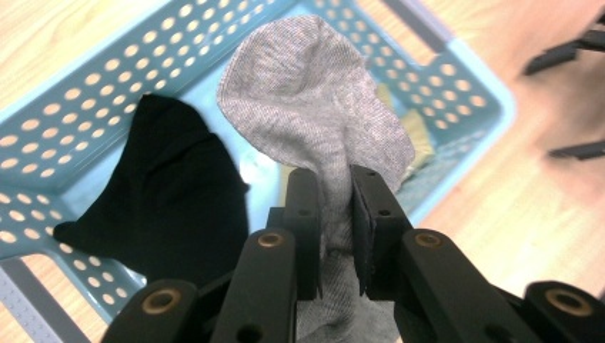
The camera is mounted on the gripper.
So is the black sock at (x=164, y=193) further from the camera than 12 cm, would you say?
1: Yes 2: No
1: Yes
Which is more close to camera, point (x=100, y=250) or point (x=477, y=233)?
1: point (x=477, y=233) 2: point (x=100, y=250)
2: point (x=100, y=250)
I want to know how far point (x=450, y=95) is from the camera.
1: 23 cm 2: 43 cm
1: 23 cm
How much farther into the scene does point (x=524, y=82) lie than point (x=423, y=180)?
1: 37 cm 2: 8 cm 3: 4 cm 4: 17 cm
2: 8 cm
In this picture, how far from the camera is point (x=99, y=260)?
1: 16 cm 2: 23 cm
2: 23 cm
